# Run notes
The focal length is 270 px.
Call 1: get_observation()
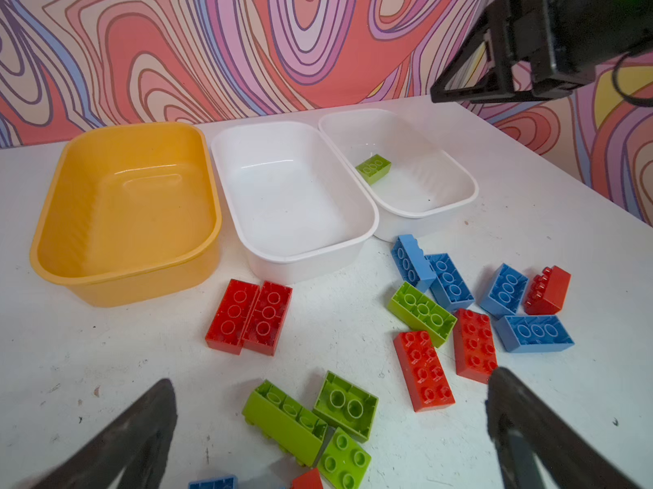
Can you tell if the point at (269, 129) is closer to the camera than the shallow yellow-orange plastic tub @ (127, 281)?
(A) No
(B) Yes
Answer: A
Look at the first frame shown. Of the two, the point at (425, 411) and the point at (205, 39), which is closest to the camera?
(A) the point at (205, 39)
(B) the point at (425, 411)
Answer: B
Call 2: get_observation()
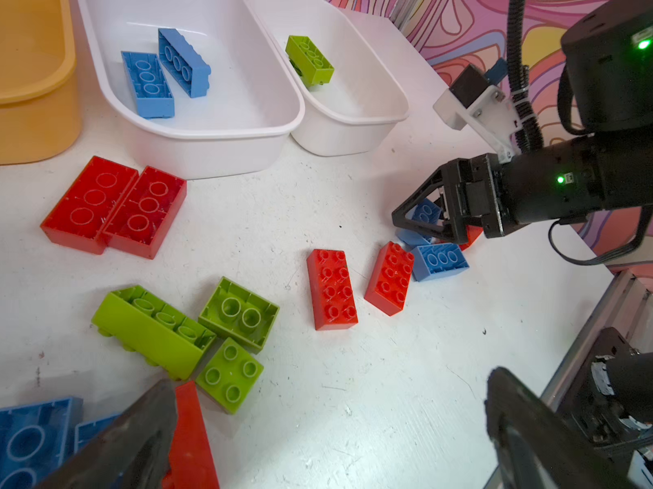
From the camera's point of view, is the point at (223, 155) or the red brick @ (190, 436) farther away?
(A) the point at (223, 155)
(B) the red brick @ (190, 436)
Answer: A
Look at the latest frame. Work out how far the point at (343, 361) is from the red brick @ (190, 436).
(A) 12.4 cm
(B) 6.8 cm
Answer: A
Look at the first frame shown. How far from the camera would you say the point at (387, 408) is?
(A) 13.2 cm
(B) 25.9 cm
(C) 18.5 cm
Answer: B
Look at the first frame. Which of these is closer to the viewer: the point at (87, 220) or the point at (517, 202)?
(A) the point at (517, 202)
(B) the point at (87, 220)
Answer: B
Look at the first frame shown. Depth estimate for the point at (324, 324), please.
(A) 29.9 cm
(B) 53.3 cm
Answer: A
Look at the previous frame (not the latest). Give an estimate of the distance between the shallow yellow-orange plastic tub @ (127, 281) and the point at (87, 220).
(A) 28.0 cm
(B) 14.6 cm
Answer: B
